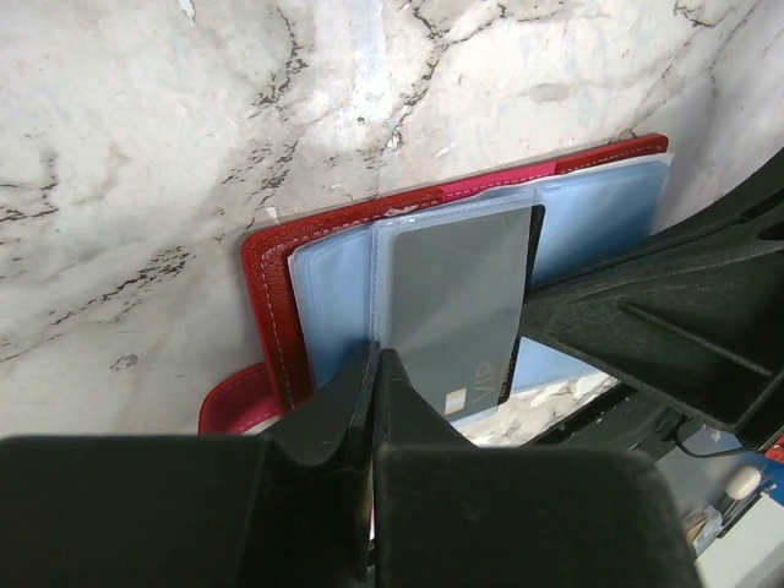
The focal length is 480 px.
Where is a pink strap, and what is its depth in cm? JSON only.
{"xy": [240, 403], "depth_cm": 13.6}
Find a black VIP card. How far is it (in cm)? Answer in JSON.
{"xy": [458, 270], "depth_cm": 14.5}
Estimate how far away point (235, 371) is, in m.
0.135
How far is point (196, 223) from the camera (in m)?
0.108
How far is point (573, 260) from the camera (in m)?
0.172
